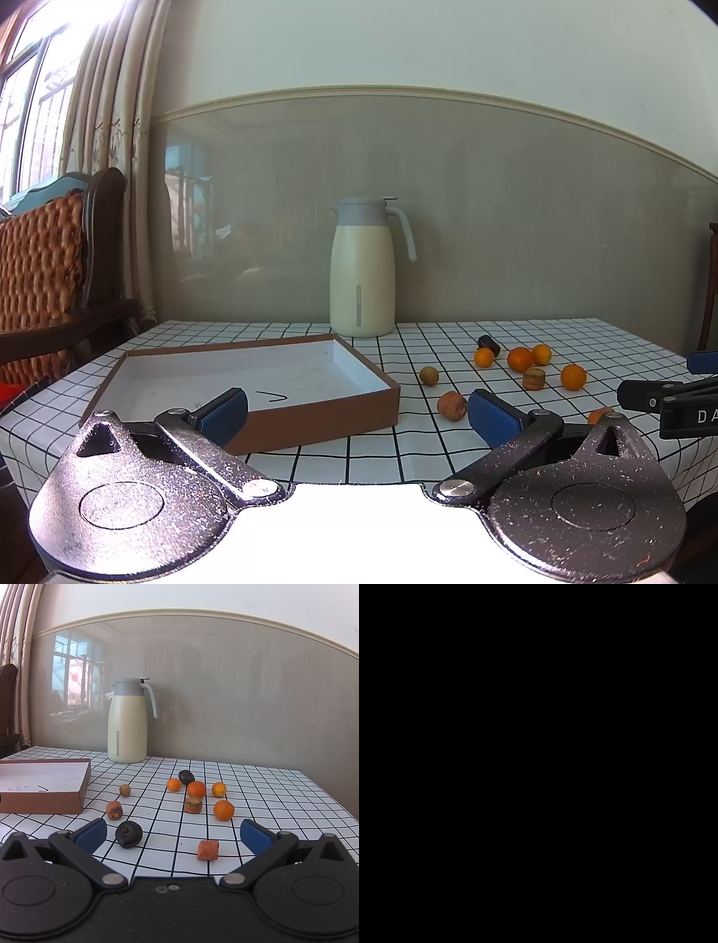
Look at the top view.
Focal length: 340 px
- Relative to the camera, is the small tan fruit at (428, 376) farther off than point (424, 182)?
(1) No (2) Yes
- (1)
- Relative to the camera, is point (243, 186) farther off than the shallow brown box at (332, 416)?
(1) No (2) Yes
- (2)
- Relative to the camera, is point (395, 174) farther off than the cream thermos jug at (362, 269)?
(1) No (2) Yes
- (2)
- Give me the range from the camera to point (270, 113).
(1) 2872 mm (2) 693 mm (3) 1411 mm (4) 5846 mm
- (2)
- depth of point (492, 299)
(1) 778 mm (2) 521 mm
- (1)
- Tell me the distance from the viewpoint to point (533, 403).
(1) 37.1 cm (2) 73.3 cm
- (1)
